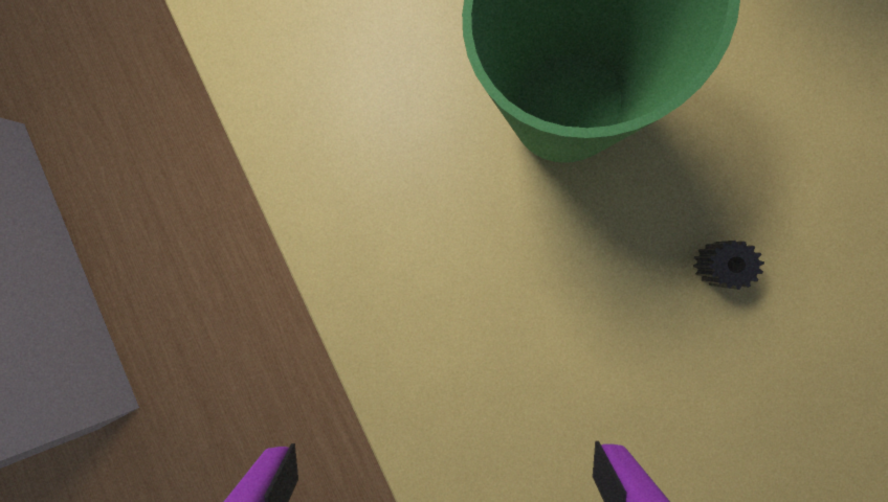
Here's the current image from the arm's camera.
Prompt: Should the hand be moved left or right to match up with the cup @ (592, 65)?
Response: right

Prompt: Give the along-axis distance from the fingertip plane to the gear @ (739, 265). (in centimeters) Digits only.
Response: 9.8

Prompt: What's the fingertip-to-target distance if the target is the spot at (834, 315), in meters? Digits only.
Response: 0.199

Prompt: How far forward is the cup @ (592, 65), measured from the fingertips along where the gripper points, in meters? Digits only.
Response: 0.142

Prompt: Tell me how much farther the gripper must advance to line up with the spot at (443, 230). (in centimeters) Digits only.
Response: 14.1

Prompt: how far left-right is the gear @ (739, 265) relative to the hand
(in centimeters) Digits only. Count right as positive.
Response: 12.8

